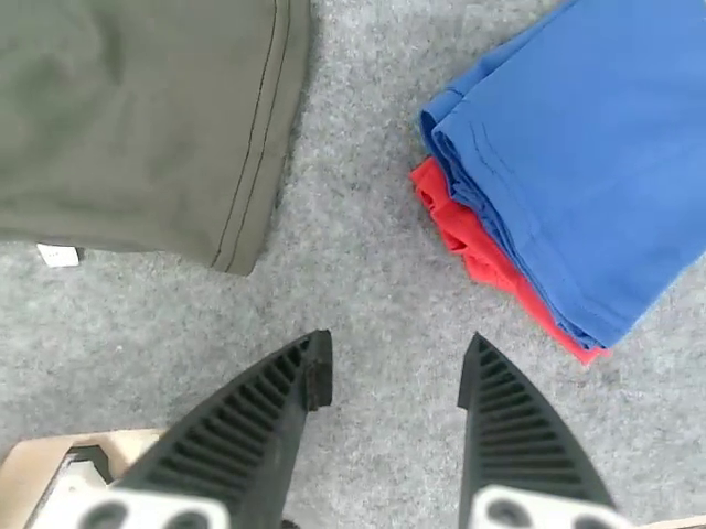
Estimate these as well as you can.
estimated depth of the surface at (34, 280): 23.1 cm
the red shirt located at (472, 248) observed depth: 25.4 cm
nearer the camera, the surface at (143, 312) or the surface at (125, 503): the surface at (125, 503)
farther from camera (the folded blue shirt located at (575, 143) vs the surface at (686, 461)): the surface at (686, 461)
